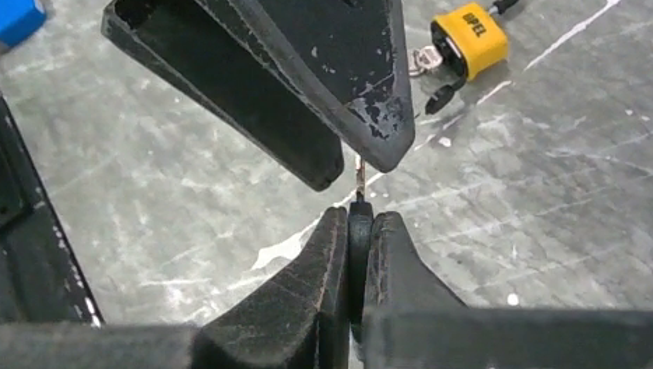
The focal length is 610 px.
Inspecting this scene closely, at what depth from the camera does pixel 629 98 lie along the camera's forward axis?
379 mm

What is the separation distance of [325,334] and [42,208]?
1.465 ft

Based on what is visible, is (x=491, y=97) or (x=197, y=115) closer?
(x=491, y=97)

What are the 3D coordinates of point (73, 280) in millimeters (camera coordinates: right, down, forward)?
(-174, 66, 445)

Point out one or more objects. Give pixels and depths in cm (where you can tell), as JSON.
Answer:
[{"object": "yellow padlock", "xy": [470, 32], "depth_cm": 39.5}, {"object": "black-headed key", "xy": [362, 186]}]

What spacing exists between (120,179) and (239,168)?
93 mm

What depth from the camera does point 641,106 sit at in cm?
37.5

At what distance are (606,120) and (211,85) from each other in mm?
299

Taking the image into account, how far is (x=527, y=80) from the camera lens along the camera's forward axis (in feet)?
1.322

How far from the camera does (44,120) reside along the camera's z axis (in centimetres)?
50.4

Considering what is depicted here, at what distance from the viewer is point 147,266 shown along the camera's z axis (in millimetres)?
434

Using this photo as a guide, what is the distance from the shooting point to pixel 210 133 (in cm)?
45.7

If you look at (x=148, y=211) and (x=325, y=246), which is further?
(x=148, y=211)

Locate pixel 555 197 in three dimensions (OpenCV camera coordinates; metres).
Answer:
(0.145, 0.008, 0.371)

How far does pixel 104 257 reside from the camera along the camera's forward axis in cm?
44.5

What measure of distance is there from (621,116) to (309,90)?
0.318 m

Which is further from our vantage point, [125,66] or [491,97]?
[125,66]

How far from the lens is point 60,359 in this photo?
3.5cm
